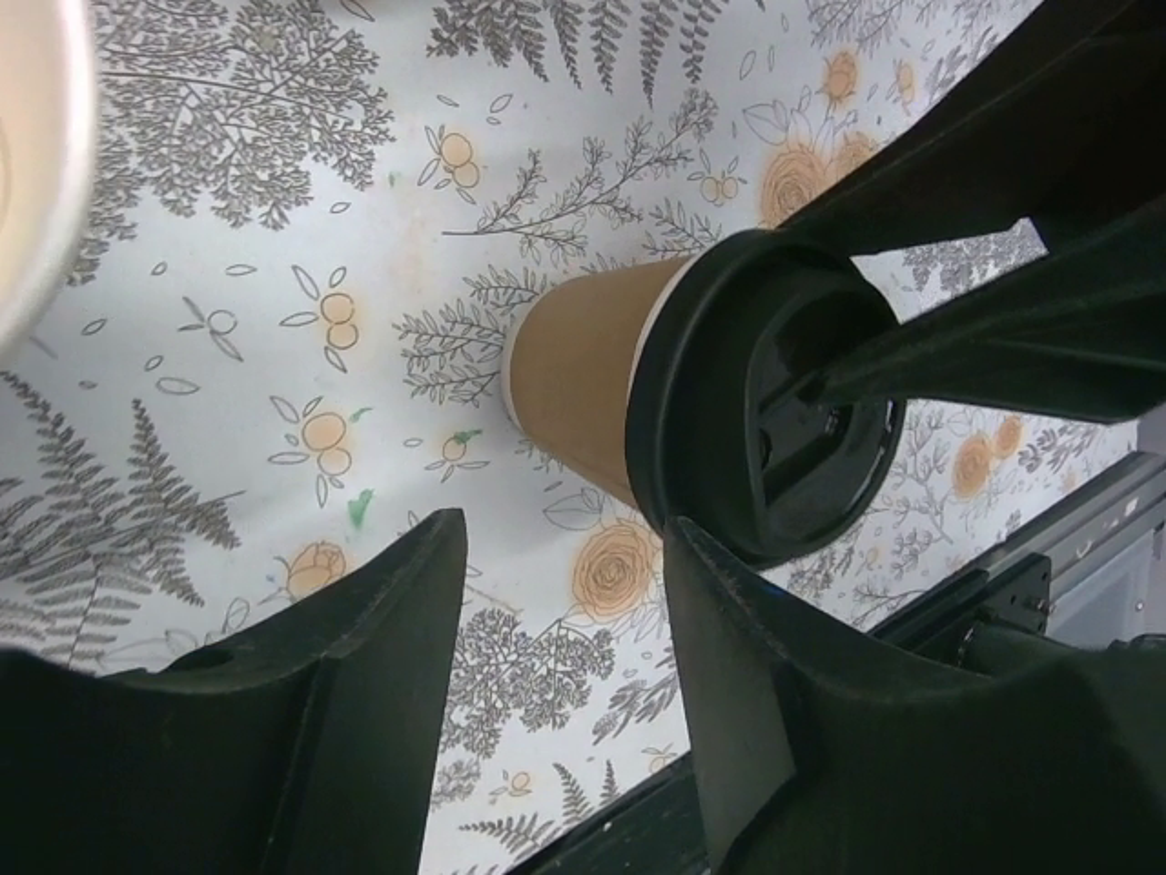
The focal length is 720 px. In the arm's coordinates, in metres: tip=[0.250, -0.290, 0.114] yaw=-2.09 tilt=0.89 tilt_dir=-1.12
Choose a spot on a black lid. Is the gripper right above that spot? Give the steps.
Black lid: at (731, 442)
Where the gripper would land: (394, 455)
Offset right in the picture ≈ 0.030 m
Offset up in the picture ≈ 0.018 m
Picture right, in the arm's axes = (cos(yaw), sin(yaw)) = (cos(-2.09), sin(-2.09)) = (-0.496, -0.868)
Picture up, in the arm's axes = (-sin(yaw), cos(yaw)) = (0.868, -0.496)
Move = offset right × picture right + offset up × picture up = 0.030 × (-0.496, -0.868) + 0.018 × (0.868, -0.496) = (0.001, -0.035) m
Goal = tip + move = (0.250, -0.290) + (0.001, -0.035) = (0.251, -0.325) m
Length of the move = √(0.001² + (-0.035)²) = 0.035 m
Lined up (within 0.02 m)? 0.035 ≥ 0.02, so no
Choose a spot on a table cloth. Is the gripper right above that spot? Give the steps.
Table cloth: at (347, 186)
Where the gripper would land: (394, 455)
Offset right in the picture ≈ -0.012 m
Offset up in the picture ≈ 0.080 m
Picture right, in the arm's axes = (cos(yaw), sin(yaw)) = (cos(-2.09), sin(-2.09)) = (-0.496, -0.868)
Picture up, in the arm's axes = (-sin(yaw), cos(yaw)) = (0.868, -0.496)
Move = offset right × picture right + offset up × picture up = -0.012 × (-0.496, -0.868) + 0.080 × (0.868, -0.496) = (0.075, -0.029) m
Goal = tip + move = (0.250, -0.290) + (0.075, -0.029) = (0.325, -0.319) m
Length of the move = √(0.075² + (-0.029)²) = 0.080 m
Lined up (within 0.02 m)? 0.080 ≥ 0.02, so no
